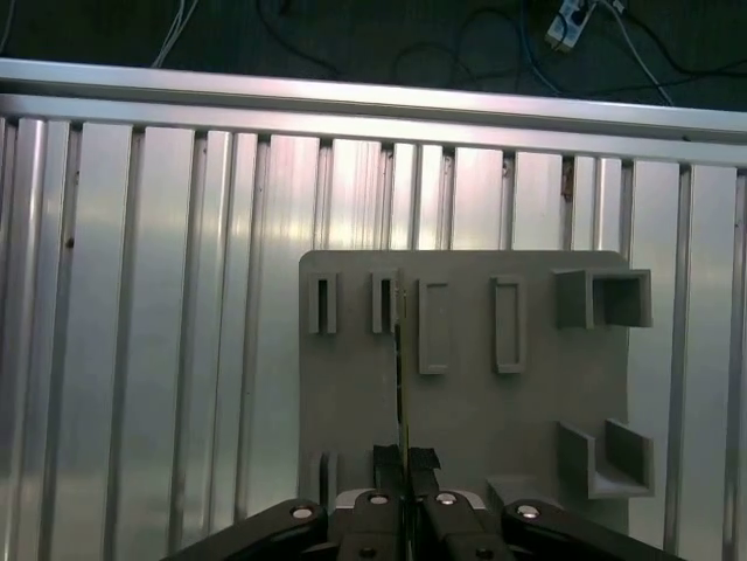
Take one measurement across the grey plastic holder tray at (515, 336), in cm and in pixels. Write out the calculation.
Actual span ≈ 20.5 cm
Edge pixels: (301, 390), (626, 390)
Apparent span = 626 - 301 = 325 px
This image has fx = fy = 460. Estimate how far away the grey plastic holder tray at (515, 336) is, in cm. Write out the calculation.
Distance from the camera = focal length × actual span / apparent span = 460 × 20.5 / 325 = 29.0 cm
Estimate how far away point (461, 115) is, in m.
0.30
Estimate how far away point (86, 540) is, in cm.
28.4
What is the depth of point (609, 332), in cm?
29.3
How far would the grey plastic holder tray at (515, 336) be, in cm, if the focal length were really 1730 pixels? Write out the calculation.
Distance from the camera = focal length × actual span / apparent span = 1730 × 20.5 / 325 = 109.1 cm
